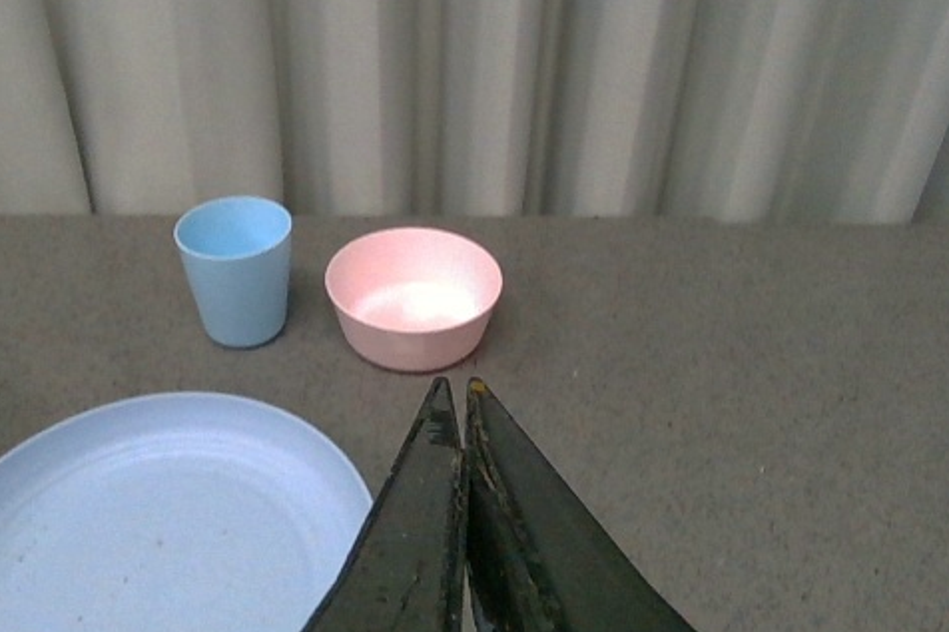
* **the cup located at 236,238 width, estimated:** 66 millimetres
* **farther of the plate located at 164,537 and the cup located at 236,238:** The cup
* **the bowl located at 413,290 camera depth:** 593 millimetres
